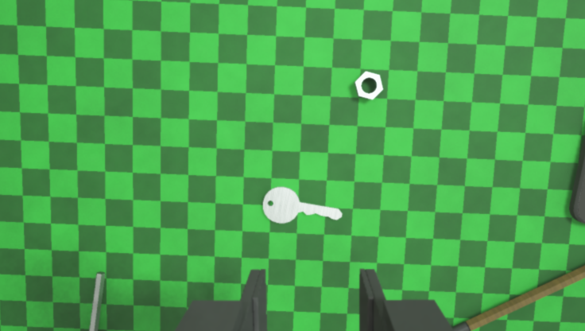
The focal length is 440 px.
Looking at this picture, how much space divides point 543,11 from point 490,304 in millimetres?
203

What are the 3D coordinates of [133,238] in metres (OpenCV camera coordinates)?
(-0.111, 0.051, 0.310)

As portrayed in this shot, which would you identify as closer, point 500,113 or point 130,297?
point 500,113

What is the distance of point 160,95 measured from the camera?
0.298m

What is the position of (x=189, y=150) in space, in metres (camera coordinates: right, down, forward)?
(-0.070, -0.010, 0.302)

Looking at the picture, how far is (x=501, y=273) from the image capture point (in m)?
0.307

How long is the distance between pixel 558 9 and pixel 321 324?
0.877 ft

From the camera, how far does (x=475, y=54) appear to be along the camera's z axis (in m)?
0.290

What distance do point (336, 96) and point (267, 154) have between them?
2.41 inches

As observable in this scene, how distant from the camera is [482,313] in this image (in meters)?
0.309

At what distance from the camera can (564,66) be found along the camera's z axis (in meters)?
0.289

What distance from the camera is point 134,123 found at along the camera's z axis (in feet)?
0.985

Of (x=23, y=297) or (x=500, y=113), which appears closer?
(x=500, y=113)

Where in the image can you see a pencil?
(541, 291)

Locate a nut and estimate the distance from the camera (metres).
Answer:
(376, 81), 0.285 metres

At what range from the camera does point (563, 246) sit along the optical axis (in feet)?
0.996

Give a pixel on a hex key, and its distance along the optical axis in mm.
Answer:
(96, 314), 312 mm

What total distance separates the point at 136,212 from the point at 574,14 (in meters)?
0.323

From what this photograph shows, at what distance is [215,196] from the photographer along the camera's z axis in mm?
305
